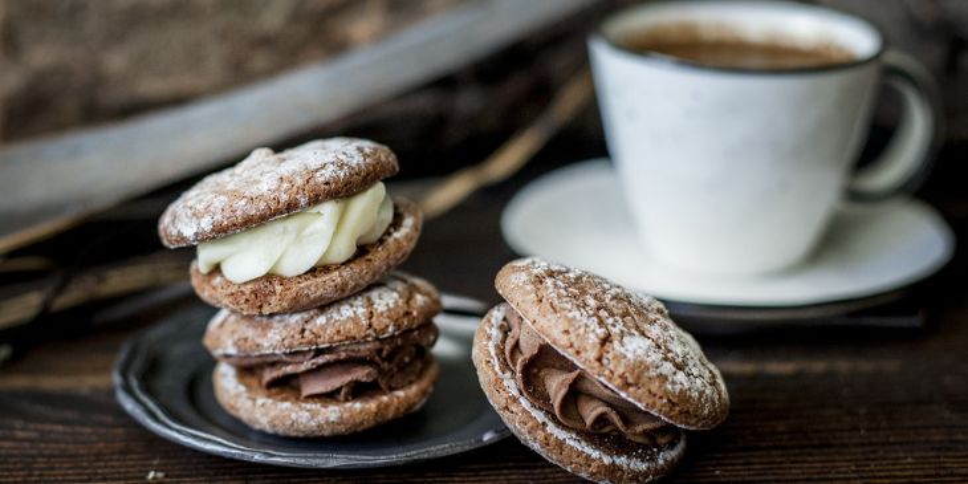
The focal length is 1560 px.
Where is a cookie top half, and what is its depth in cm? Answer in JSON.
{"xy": [275, 188], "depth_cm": 41.6}
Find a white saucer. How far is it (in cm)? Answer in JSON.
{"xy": [613, 247], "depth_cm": 57.8}
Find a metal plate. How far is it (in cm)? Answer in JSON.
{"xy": [206, 427], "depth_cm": 43.6}
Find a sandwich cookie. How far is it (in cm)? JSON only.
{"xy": [293, 226], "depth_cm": 42.6}
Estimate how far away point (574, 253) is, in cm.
56.2
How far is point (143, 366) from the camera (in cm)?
46.6
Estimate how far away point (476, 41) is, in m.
0.621
